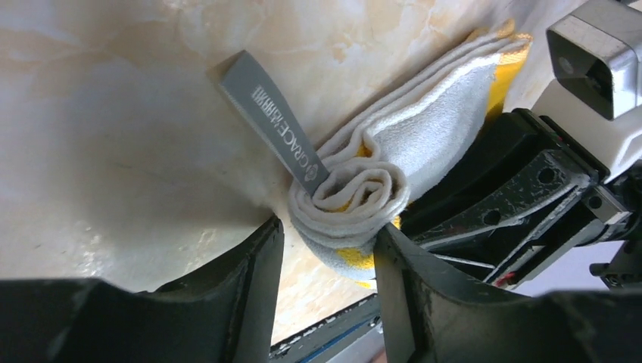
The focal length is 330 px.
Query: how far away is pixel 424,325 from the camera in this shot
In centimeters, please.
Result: about 7.0 centimeters
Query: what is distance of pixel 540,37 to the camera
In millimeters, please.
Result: about 239 millimeters
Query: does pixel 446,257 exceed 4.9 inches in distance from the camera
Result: yep
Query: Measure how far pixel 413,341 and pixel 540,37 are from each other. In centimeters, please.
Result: about 25.6 centimeters
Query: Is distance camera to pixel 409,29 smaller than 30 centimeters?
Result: yep
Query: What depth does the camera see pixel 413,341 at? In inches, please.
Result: about 3.1 inches
